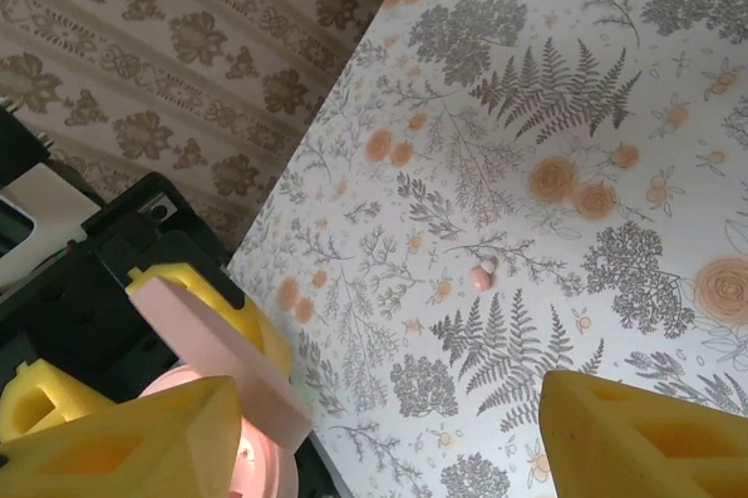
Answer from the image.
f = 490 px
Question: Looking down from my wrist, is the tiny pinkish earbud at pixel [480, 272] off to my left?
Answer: no

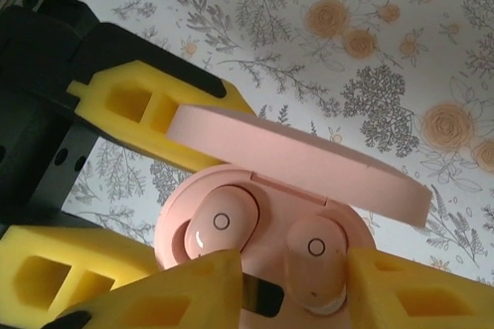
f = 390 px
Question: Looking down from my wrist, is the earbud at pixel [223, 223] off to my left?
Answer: yes

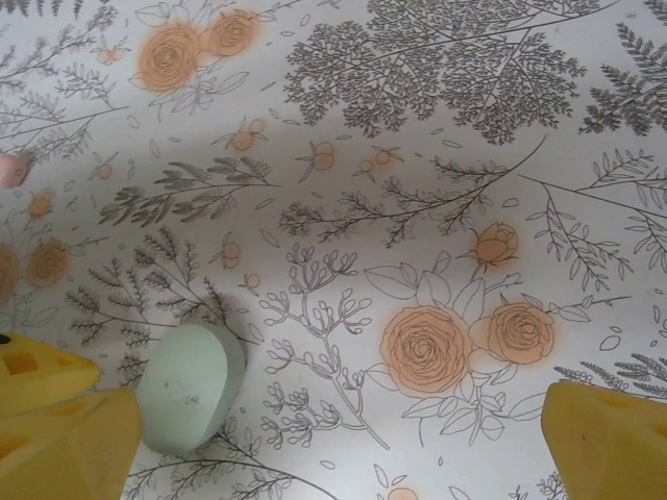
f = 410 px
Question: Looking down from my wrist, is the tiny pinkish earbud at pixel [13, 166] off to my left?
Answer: yes

